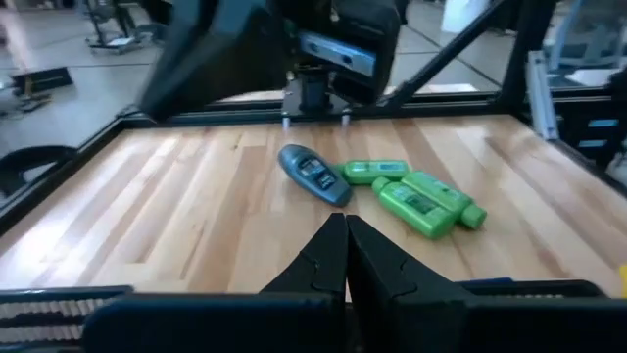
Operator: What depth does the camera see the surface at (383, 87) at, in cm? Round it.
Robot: 18
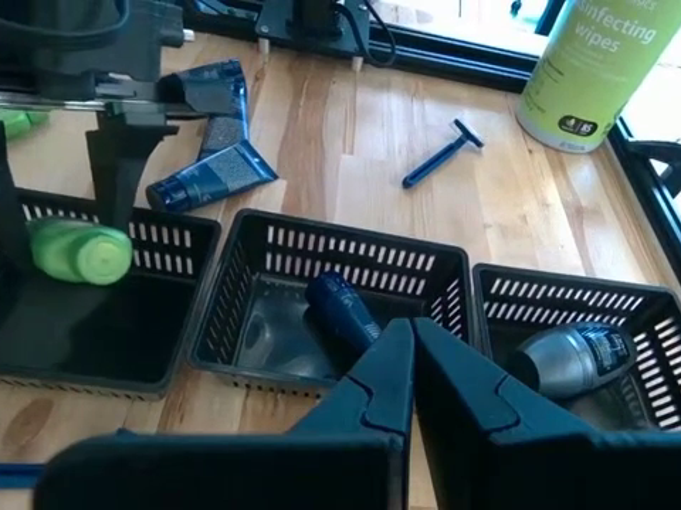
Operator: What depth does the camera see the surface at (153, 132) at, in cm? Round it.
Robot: 25
